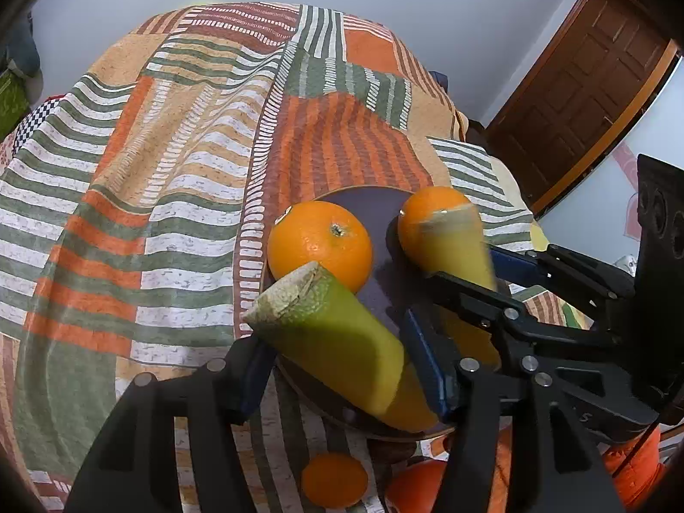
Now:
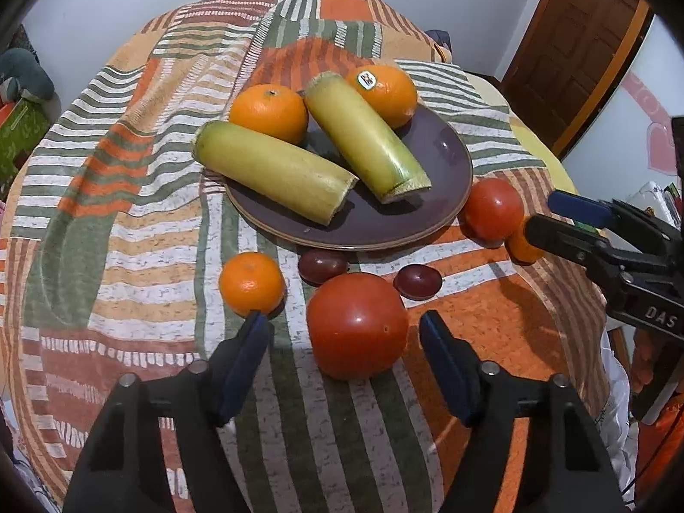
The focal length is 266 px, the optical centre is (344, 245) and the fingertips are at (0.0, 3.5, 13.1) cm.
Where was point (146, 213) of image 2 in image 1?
[156, 361]
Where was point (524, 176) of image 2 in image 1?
[542, 304]
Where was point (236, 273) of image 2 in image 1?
[328, 484]
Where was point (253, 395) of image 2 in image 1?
out of view
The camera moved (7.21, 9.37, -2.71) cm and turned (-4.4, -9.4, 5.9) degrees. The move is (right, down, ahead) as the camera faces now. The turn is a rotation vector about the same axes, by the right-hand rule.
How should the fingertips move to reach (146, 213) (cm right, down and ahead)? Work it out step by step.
Match in image 1: (156, 361)
Lens distortion: too large to triangulate
Estimated depth: about 16.3 cm
Right of the camera: about -15.4 cm
Down from the camera: about -2.5 cm
From the fingertips = (right, down, depth) - fingertips = (-15.4, -2.5, 16.3) - (0.0, 3.5, 13.1) = (-15.4, -6.0, 3.2) cm
Between the fingers? no
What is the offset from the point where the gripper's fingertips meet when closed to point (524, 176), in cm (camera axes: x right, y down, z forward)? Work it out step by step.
Match in image 1: (542, 304)
Lens distortion: too large to triangulate
Estimated depth: about 21.7 cm
Right of the camera: about 18.3 cm
Down from the camera: about -6.9 cm
From the fingertips = (right, down, depth) - fingertips = (18.3, -6.9, 21.7) - (0.0, 3.5, 13.1) = (18.3, -10.4, 8.6) cm
Between the fingers? no
